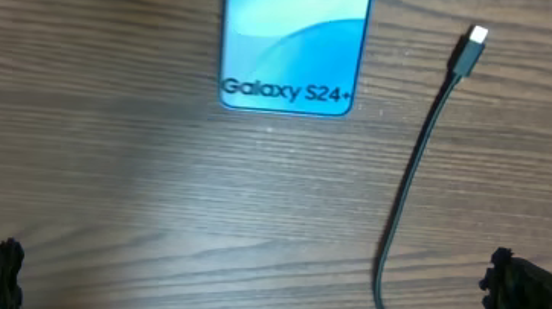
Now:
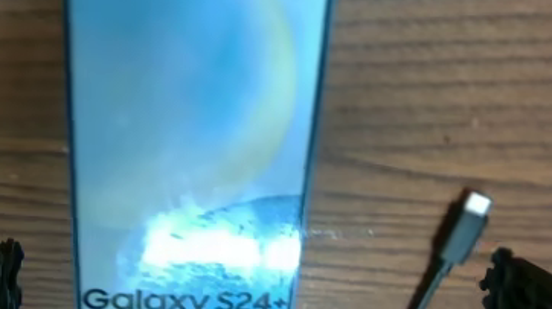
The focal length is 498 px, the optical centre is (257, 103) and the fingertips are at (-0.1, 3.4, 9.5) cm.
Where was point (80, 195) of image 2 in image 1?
[229, 11]
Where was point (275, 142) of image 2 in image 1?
out of view
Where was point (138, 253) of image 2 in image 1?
[259, 54]
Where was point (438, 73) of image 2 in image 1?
out of view
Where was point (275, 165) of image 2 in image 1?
out of view
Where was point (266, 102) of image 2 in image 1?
out of view
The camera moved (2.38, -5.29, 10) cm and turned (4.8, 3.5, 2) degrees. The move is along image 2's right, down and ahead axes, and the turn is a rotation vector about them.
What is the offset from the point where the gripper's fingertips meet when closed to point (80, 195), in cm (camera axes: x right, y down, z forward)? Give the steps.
Same point in image 1: (229, 11)
Lens distortion: small
Corrected for the turn = (229, 11) rotated by (-4.8, -3.5, -2) degrees = (196, 55)
Parallax in y = 55 - 195 = -140 px
Pixels from centre = 55 - 103 = -48 px
Depth = (focal length * move down - pixels from centre * move ahead) / parallax = (498 * (-5.29) - (-48) * 10) / (-140) = (-2634.42 - (-480)) / (-140) = -2154.42 / (-140) = 15.4 cm
Right of the camera = (x - centre x) * depth / focal length = (80 - 257) * 15.4 / 498 = -5.5 cm
Down from the camera = (y - centre y) * depth / focal length = (195 - 103) * 15.4 / 498 = 2.8 cm
From the fingertips = (right, down, depth) - fingertips = (-5.5, 2.8, 15.4) - (-0.1, 3.4, 9.5) = (-5.4, -0.6, 5.9) cm
Between the fingers? no
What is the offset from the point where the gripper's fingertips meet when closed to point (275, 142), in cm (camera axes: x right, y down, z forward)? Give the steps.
Same point in image 1: out of view, so can't triangulate
Depth: about 15.3 cm
Right of the camera = (x - centre x) * depth / focal length = (275 - 257) * 15.3 / 498 = 0.6 cm
Down from the camera = (y - centre y) * depth / focal length = (142 - 103) * 15.3 / 498 = 1.2 cm
From the fingertips = (right, down, depth) - fingertips = (0.6, 1.2, 15.3) - (-0.1, 3.4, 9.5) = (0.7, -2.2, 5.8) cm
Between the fingers? no
